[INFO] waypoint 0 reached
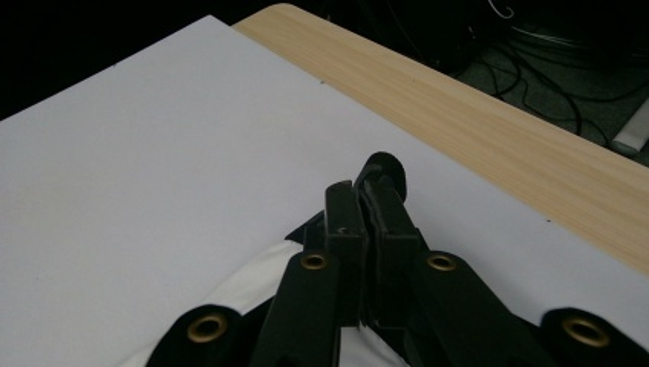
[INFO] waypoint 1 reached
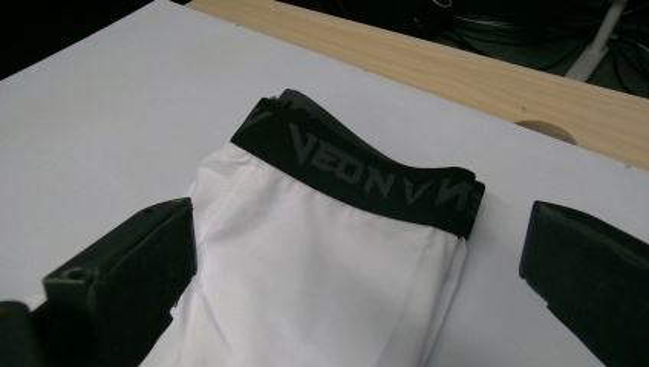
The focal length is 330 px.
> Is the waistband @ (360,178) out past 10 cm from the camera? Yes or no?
Yes.
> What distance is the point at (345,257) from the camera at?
~18.7 cm.
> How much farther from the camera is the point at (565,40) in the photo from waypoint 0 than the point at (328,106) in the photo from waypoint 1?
105.6 cm.
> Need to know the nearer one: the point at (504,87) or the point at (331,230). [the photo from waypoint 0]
The point at (331,230).
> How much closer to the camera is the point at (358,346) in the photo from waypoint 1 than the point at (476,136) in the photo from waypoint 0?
10.8 cm.
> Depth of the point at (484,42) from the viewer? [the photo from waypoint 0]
~128.8 cm.
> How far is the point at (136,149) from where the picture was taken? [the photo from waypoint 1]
~28.4 cm.
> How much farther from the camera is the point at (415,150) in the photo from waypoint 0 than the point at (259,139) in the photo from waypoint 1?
3.5 cm.
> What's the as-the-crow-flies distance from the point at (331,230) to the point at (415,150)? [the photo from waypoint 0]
~17.4 cm.
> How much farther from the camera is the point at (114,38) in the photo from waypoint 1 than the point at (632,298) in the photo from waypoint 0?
28.7 cm.
